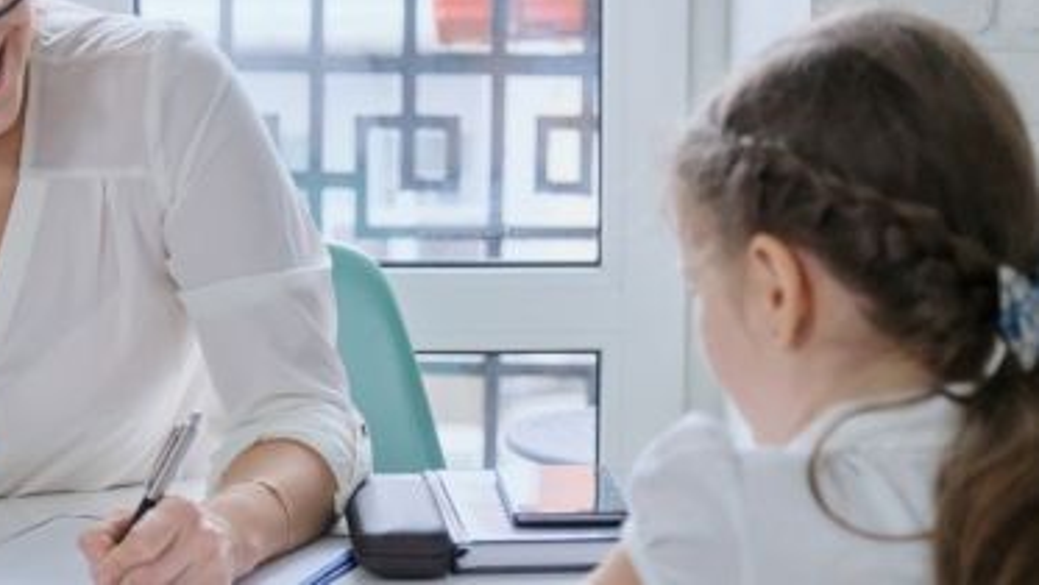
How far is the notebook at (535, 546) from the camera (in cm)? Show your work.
Edges: (447, 528), (618, 528)
Physical span ≈ 10.9 cm
Span in pixels = 618 - 447 = 171 px
Focal length ≈ 2500 px
Depth = focal length * physical span / span in pixels = 2500 * 10.9 / 171 = 159.4 cm
